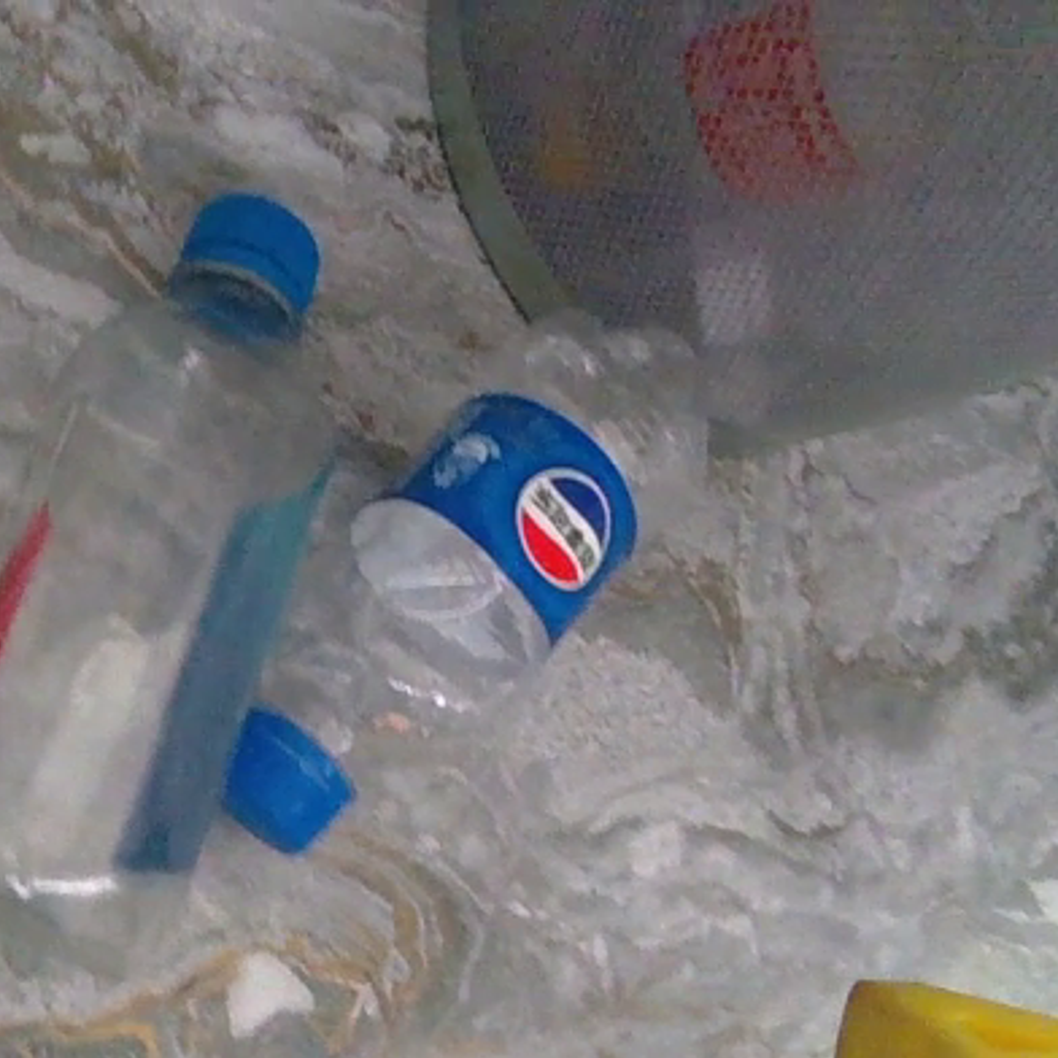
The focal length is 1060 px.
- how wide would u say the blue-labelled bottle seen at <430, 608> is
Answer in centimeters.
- 5.1 cm
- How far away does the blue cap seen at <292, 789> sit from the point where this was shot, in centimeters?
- 21.8 cm
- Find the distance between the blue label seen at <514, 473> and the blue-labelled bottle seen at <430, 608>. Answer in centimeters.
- 3.8 cm
